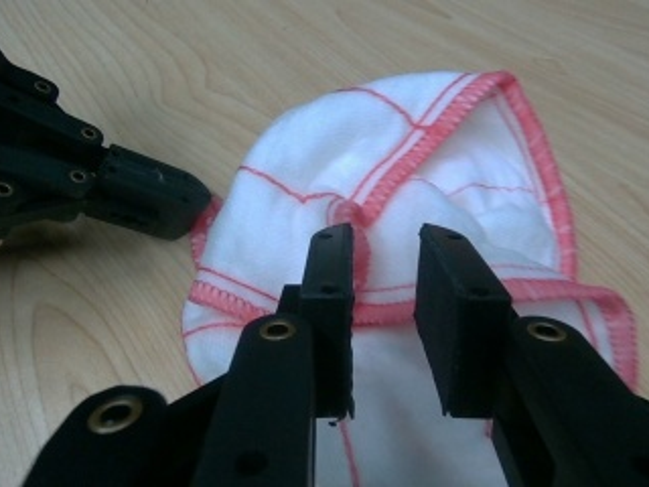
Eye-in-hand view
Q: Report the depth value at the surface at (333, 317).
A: I'd estimate 7.8 cm.
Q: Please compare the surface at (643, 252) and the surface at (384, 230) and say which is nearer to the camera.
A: The surface at (384, 230).
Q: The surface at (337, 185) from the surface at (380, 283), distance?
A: ~4.1 cm
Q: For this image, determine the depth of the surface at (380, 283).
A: Estimated at 12.4 cm.
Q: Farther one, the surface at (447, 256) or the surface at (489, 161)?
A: My answer is the surface at (489, 161).
